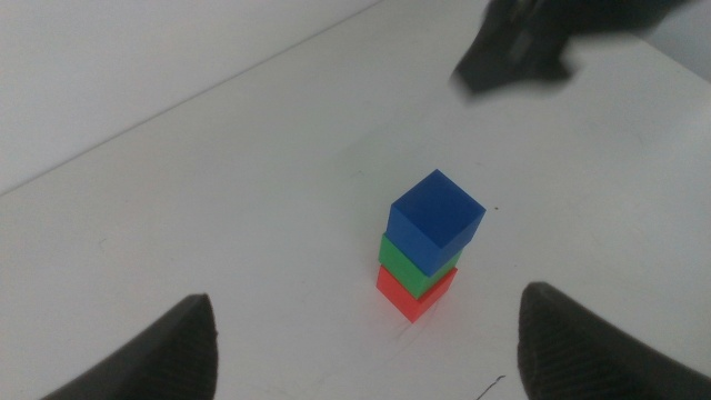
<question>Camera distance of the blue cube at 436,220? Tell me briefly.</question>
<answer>Looks like 361 mm.</answer>
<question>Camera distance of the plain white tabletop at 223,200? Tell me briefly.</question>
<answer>Looks like 562 mm.</answer>
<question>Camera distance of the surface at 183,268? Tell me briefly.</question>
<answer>Looks like 516 mm.</answer>
